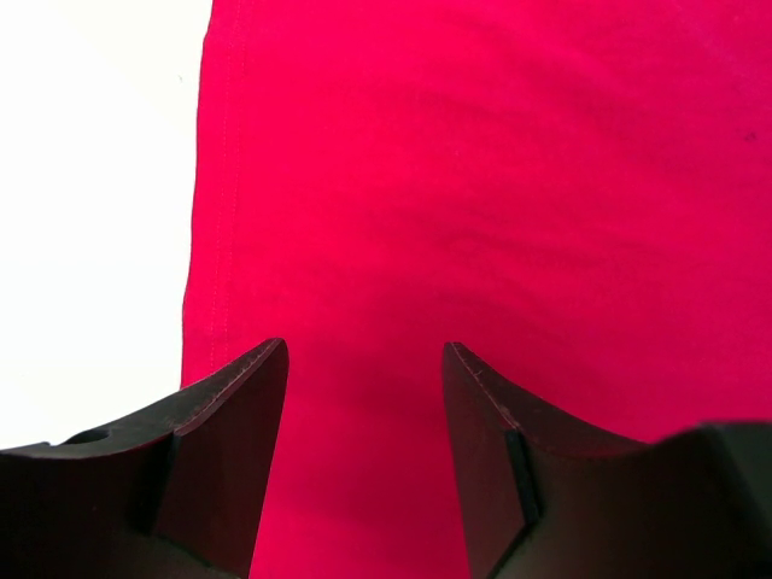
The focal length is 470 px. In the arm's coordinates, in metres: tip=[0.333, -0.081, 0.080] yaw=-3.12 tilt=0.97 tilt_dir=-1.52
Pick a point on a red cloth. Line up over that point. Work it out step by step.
Red cloth: at (528, 181)
Going straight down, the gripper lands at: (375, 346)
Error right in the picture ≈ 0.068 m
Error up in the picture ≈ 0.072 m
Picture right, in the arm's axes = (cos(yaw), sin(yaw)) = (cos(-3.12), sin(-3.12)) = (-1.000, -0.022)
Picture up, in the arm's axes = (-sin(yaw), cos(yaw)) = (0.022, -1.000)
Move = error right × picture right + error up × picture up = 0.068 × (-1.000, -0.022) + 0.072 × (0.022, -1.000) = (-0.066, -0.073) m
New position = tip + move = (0.333, -0.081) + (-0.066, -0.073) = (0.267, -0.154) m
Distance to move = √((-0.066)² + (-0.073)²) = 0.098 m
Lined up already (within 0.02 m)? 0.098 ≥ 0.02, so no
